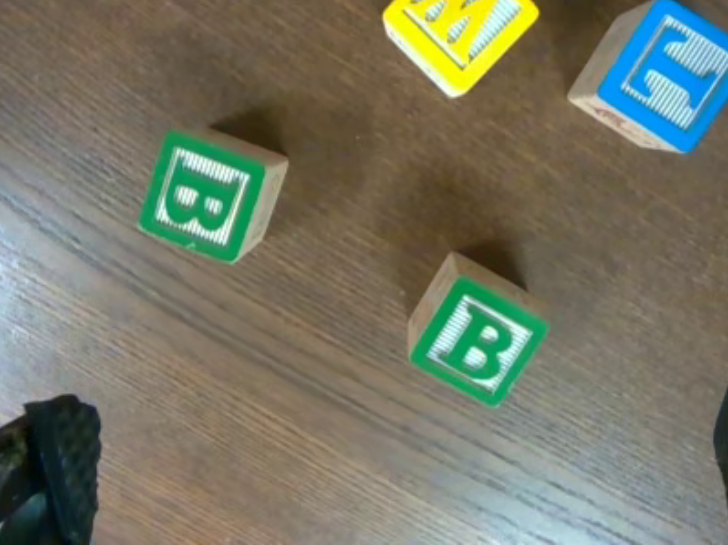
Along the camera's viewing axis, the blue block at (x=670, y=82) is 15.3 centimetres out.
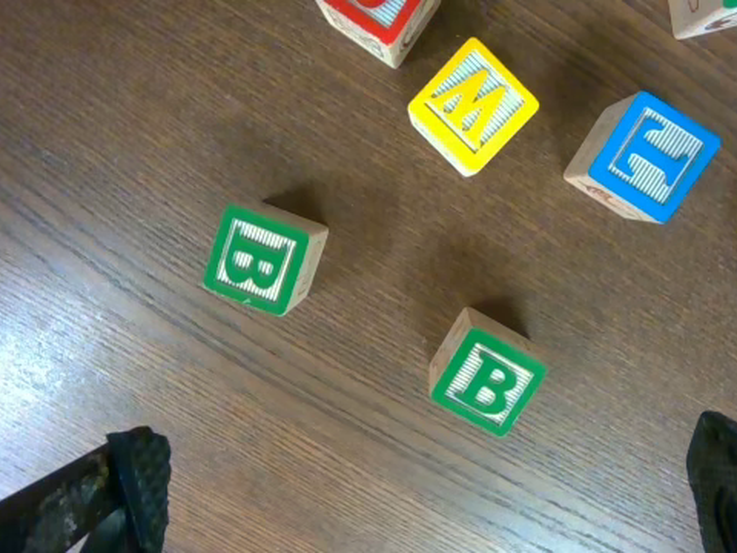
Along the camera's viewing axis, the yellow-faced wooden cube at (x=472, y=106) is 15.1 centimetres out.
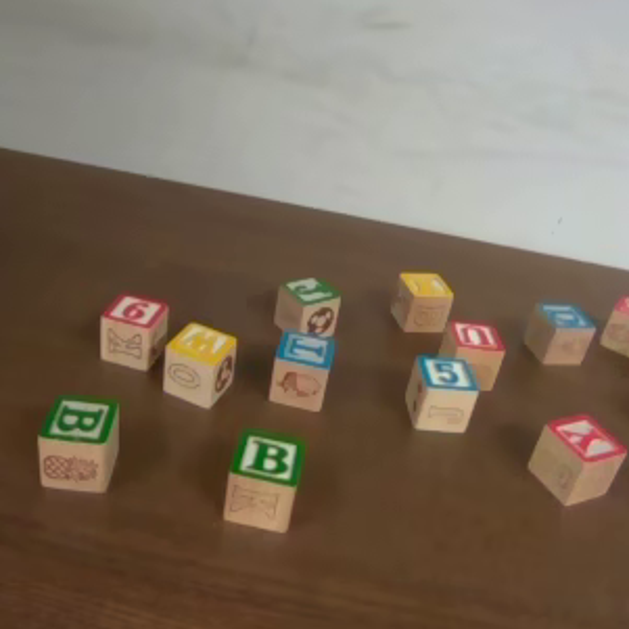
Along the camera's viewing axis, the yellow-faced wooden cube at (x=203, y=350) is 36.5 centimetres out.
